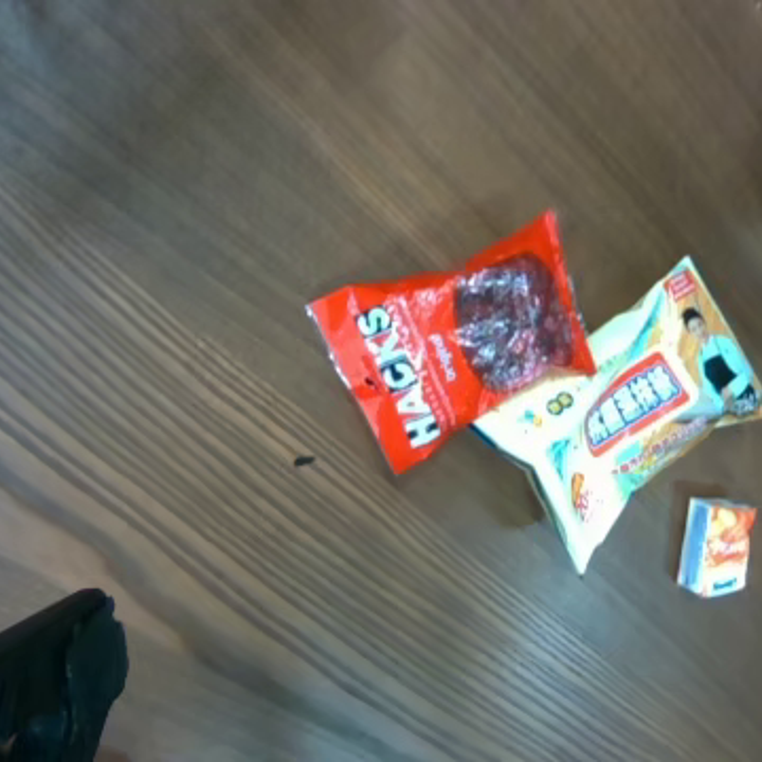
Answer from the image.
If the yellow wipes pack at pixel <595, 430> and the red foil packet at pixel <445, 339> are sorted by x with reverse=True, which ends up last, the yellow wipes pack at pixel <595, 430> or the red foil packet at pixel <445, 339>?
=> the red foil packet
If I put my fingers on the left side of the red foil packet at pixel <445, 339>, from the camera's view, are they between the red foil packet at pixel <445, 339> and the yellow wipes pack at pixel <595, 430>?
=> no
